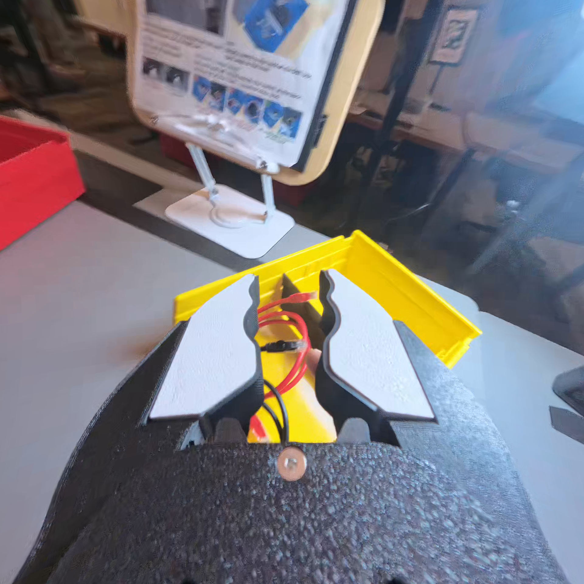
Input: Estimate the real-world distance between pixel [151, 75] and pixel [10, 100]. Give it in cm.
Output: 328.7 cm
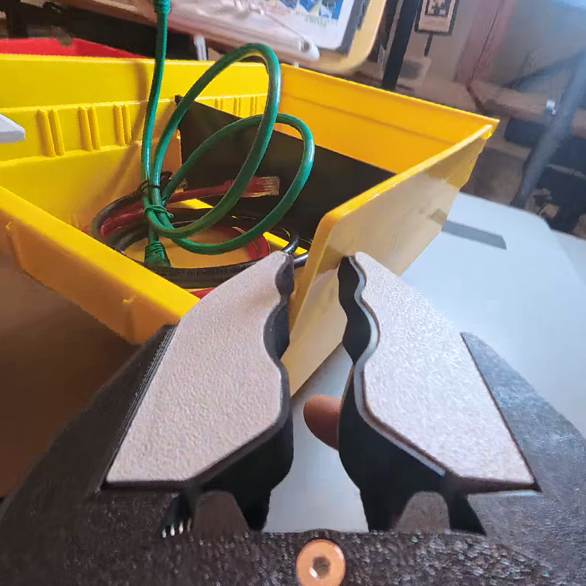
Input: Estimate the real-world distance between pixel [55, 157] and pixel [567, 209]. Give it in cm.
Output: 237.0 cm
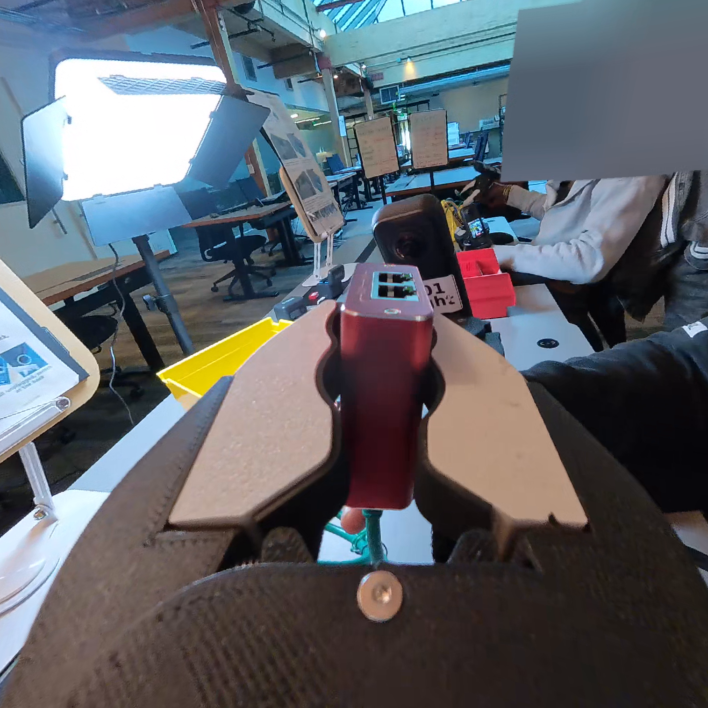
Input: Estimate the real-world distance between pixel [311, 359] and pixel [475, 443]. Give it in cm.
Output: 4.7 cm
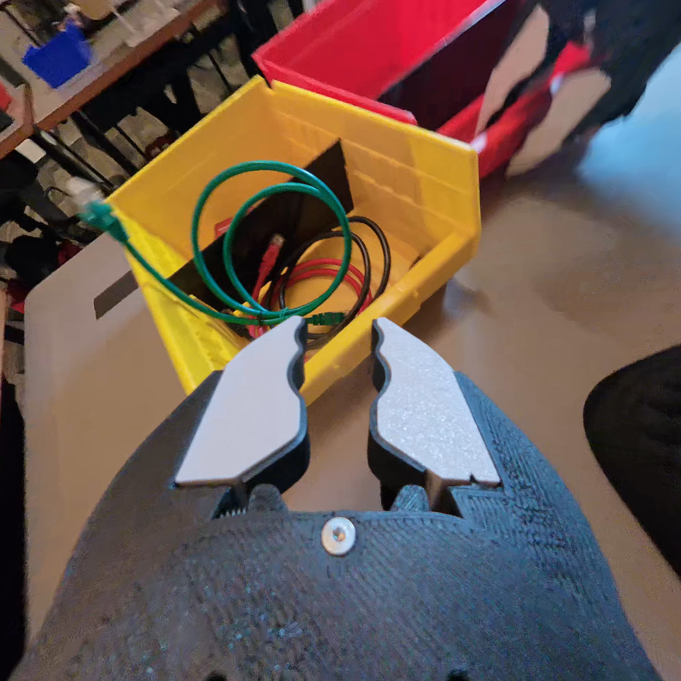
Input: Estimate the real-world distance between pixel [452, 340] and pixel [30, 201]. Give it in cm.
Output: 236.1 cm
